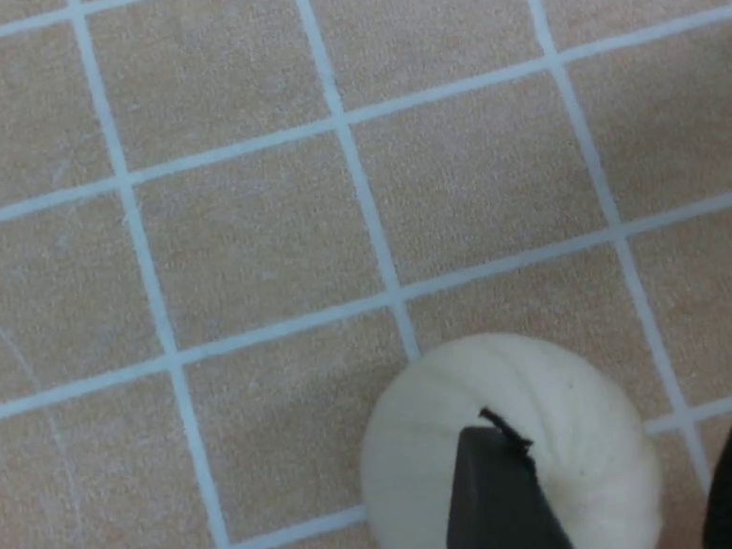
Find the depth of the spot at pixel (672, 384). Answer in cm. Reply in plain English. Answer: In this image, the depth of the spot at pixel (672, 384) is roughly 17.9 cm.
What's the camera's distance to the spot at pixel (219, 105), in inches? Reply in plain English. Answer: The distance from the camera to the spot at pixel (219, 105) is 7.1 in.
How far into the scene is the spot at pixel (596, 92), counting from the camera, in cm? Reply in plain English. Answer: Seen from the camera, the spot at pixel (596, 92) lies at a depth of 18.8 cm.
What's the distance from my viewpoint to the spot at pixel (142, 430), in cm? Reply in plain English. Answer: The distance from the camera to the spot at pixel (142, 430) is 16.7 cm.
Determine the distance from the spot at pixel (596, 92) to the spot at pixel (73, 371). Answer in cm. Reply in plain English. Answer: The distance separating the spot at pixel (596, 92) and the spot at pixel (73, 371) is roughly 12.4 cm.
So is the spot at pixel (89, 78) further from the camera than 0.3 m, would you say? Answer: No.
